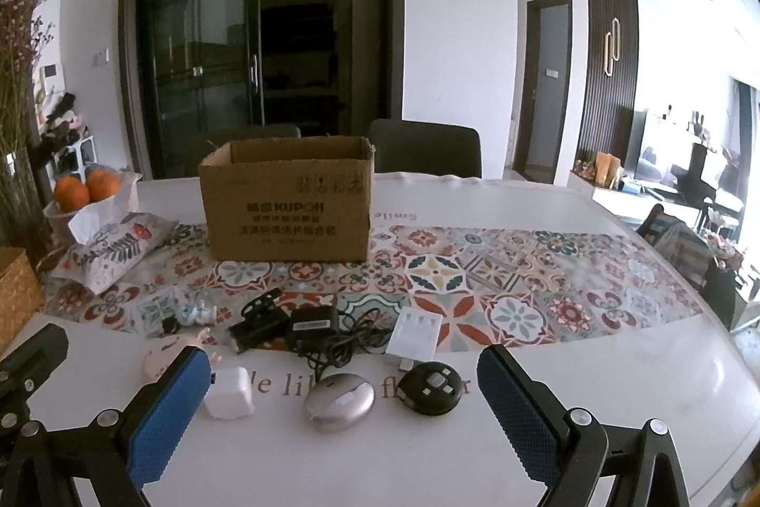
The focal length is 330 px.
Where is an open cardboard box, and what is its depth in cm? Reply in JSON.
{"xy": [287, 203], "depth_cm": 41.4}
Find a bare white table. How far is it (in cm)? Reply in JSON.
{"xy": [337, 499], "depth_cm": 19.8}
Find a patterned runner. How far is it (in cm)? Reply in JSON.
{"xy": [496, 282], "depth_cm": 42.6}
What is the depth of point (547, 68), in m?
2.76
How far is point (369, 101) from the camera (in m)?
1.67
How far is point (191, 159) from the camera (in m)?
0.88
